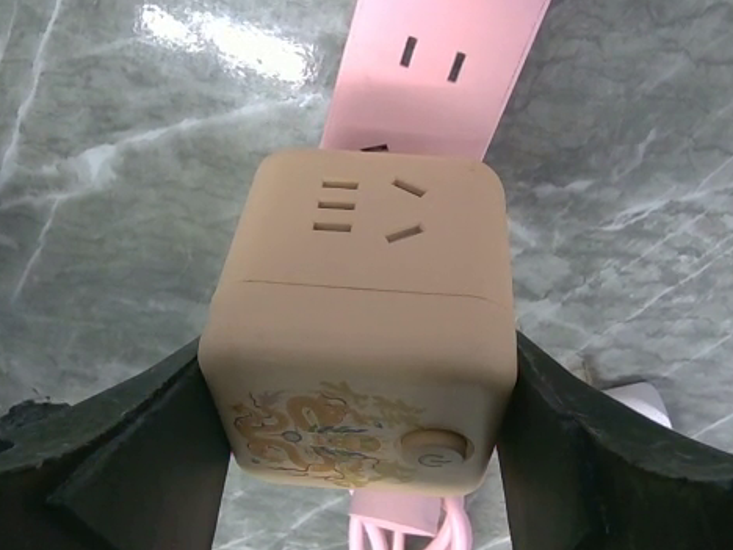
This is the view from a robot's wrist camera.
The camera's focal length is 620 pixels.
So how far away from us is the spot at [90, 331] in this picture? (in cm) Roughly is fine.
26

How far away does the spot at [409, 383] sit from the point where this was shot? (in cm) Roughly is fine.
10

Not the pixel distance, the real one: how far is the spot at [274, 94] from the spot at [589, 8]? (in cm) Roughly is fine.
10

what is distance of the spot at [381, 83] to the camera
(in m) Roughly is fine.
0.16

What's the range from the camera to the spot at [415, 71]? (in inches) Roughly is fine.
6

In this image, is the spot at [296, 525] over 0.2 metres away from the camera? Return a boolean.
true

